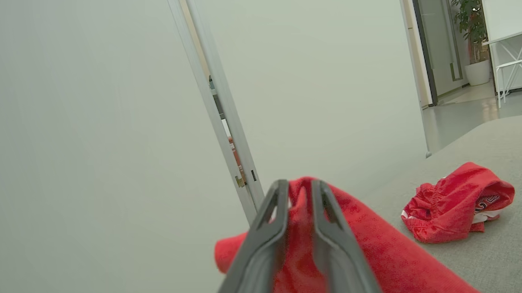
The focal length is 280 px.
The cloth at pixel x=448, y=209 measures 10 cm across.
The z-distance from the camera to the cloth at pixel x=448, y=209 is 46 cm.
